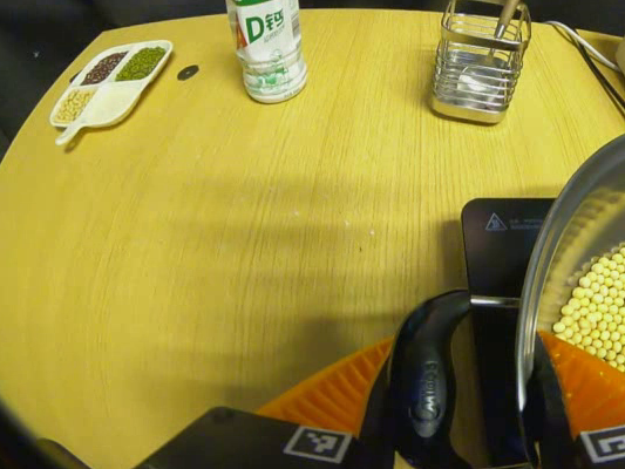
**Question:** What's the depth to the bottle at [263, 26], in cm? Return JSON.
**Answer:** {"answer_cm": 27.9}

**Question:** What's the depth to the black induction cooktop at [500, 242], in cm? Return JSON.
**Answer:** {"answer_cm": 19.3}

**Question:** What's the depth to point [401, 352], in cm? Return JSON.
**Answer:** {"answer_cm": 12.0}

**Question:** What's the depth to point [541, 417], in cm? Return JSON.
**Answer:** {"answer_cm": 7.9}

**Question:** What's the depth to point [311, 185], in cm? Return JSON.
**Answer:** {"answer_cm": 30.5}

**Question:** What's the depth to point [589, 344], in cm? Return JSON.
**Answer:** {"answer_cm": 14.6}

